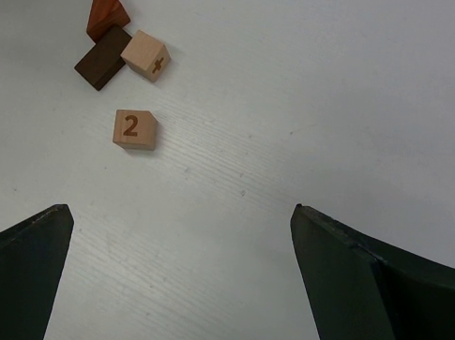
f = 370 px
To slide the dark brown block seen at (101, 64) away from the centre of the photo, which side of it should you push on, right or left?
right
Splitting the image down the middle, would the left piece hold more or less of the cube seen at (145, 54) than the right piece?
more
